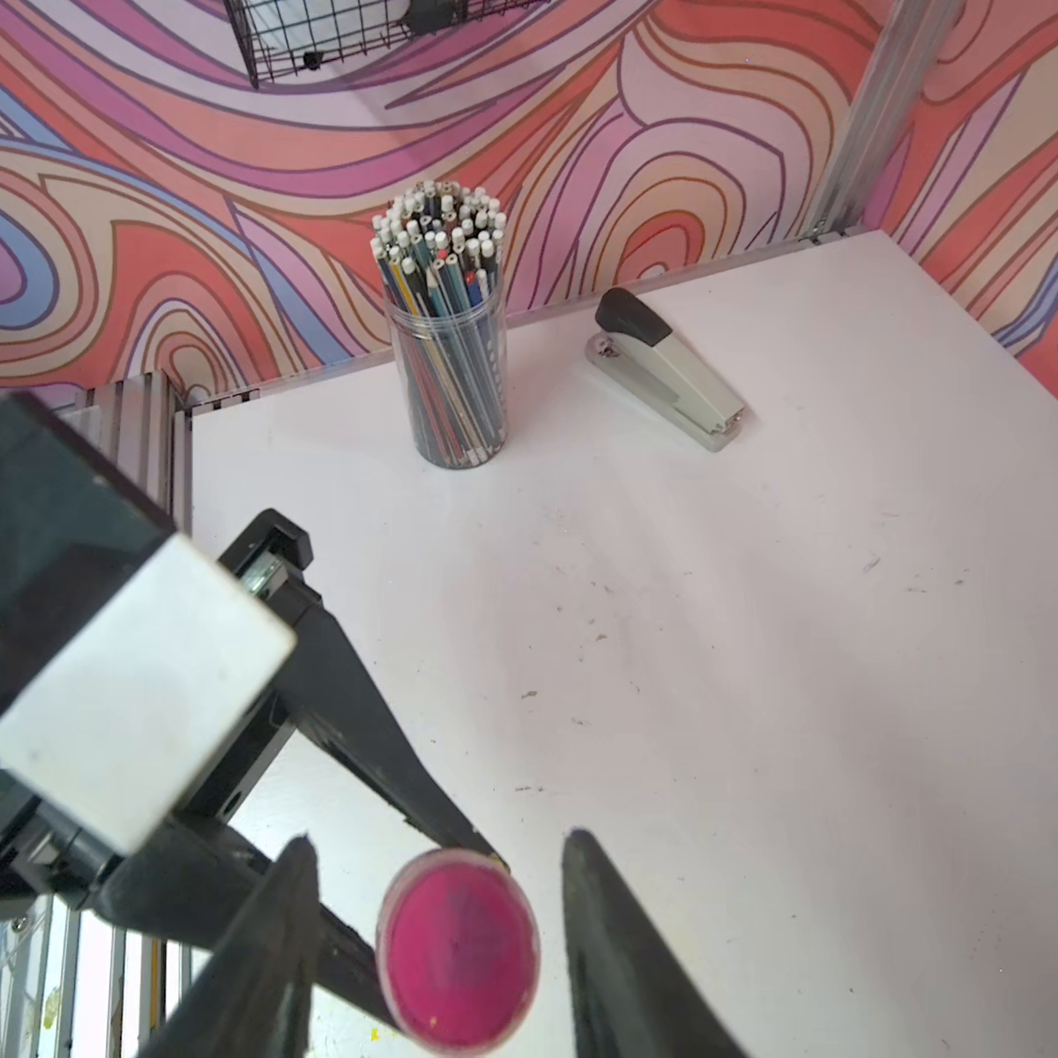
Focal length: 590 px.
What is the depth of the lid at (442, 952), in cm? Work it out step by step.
True span ~ 3.2 cm
Edges: (376, 952), (540, 952)
Span in the image = 540 - 376 = 164 px
Distance from the camera = focal length * true span / span in the image = 590 * 3.2 / 164 = 11.5 cm
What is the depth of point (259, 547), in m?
0.16
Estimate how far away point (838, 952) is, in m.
0.32
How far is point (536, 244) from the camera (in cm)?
60.0
